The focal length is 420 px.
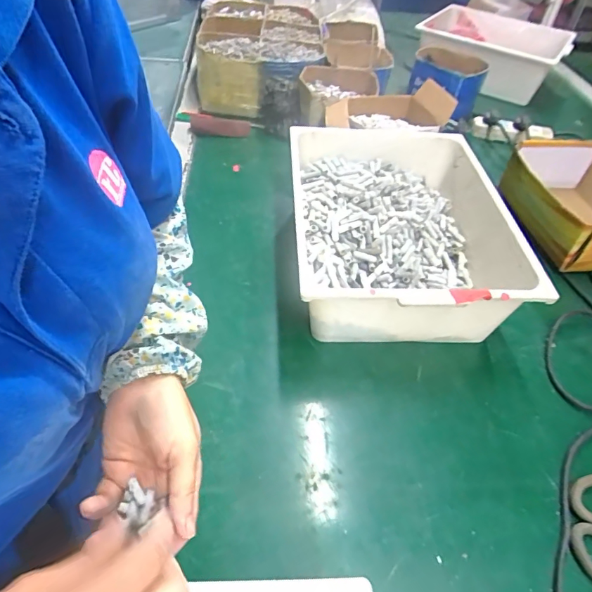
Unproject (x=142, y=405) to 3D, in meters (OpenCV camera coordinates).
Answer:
(-0.106, 0.075, 0.292)

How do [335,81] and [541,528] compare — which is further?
[335,81]

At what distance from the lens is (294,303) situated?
582 millimetres

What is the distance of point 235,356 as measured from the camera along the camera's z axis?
1.731 feet

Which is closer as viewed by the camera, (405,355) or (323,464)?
(323,464)

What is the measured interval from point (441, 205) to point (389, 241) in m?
0.164

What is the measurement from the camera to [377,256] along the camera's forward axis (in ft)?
1.861

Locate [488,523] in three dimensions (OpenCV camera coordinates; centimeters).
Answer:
(18.4, 21.7, 40.5)

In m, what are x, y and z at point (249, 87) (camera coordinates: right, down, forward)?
(-0.098, -0.436, 0.886)

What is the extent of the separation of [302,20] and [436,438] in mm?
1089

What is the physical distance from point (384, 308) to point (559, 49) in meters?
1.162

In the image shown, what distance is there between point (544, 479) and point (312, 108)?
2.285 ft

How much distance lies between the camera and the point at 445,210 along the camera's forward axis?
70.0cm

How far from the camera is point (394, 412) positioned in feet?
1.582

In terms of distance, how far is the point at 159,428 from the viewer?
0.929 feet

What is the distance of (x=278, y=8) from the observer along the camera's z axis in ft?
3.666

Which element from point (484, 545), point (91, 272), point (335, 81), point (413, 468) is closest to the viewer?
point (91, 272)

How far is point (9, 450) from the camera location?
0.183 metres

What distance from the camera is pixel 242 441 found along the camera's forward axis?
454 mm

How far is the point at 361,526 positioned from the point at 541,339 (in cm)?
33.9

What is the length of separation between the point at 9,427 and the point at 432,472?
387 millimetres

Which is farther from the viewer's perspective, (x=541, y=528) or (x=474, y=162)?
(x=474, y=162)

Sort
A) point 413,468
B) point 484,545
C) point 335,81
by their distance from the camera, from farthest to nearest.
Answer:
point 335,81
point 413,468
point 484,545
